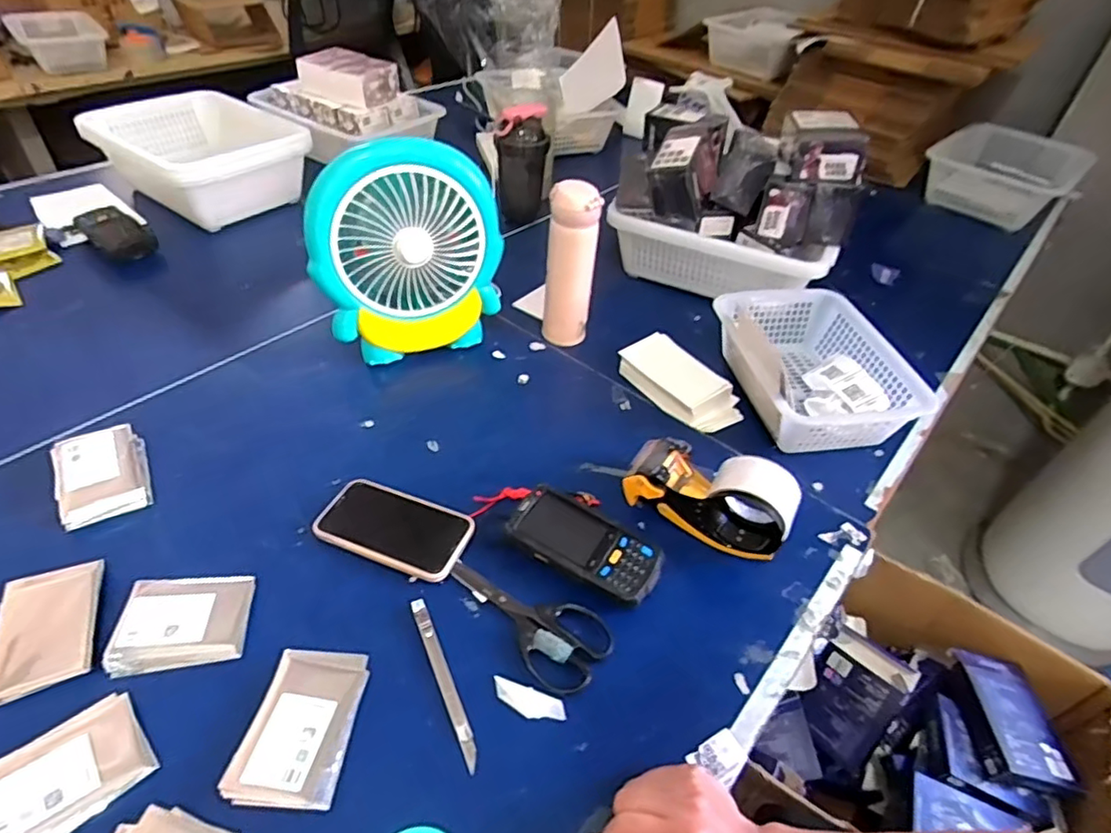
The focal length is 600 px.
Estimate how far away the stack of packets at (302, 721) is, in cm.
47.0
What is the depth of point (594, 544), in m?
0.575
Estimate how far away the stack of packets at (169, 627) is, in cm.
52.5
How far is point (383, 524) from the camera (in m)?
0.601
